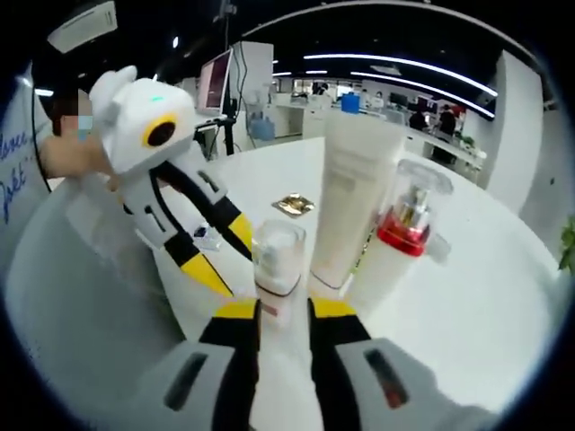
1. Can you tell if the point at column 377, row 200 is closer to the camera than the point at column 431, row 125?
yes
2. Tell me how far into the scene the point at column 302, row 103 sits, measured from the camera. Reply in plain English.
It's about 123.3 in away.
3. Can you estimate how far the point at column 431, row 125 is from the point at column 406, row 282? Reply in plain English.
Estimated: 175.1 in.
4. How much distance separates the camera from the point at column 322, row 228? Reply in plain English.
Somewhere near 6.2 in.
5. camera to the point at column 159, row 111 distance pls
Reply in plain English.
Roughly 3.3 in.
